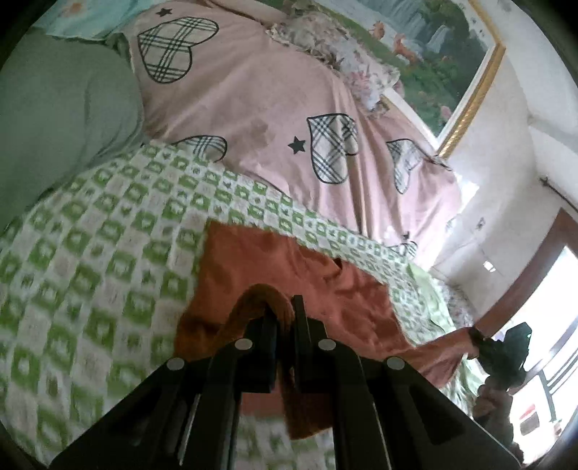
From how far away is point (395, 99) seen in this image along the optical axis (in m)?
0.66

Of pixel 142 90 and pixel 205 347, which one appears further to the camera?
pixel 142 90

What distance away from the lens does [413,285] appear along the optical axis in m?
0.70

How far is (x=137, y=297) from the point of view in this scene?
0.739ft

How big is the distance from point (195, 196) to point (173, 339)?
279mm

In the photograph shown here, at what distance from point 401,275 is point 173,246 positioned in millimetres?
719

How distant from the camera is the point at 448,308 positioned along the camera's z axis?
132.0 centimetres

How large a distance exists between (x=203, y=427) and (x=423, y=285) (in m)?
0.95

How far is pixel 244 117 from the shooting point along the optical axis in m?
0.45

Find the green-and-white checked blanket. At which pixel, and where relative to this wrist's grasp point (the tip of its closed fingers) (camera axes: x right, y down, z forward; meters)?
(108, 235), offset (-0.253, -0.046, 0.118)

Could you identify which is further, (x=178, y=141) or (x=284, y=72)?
(x=178, y=141)

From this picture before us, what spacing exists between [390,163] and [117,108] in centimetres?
75.0

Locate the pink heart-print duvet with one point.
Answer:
(253, 90)

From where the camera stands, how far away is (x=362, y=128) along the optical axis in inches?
21.91

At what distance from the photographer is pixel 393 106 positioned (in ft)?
2.08

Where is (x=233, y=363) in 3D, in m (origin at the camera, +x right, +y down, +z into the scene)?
(-0.018, 0.042, 0.069)

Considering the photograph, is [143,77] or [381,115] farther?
[381,115]

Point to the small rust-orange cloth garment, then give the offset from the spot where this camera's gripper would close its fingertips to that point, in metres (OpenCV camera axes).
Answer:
(289, 275), offset (0.009, 0.025, 0.288)

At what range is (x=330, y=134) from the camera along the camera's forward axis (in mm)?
517

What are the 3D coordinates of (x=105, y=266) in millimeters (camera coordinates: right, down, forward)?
(-231, 30, 219)
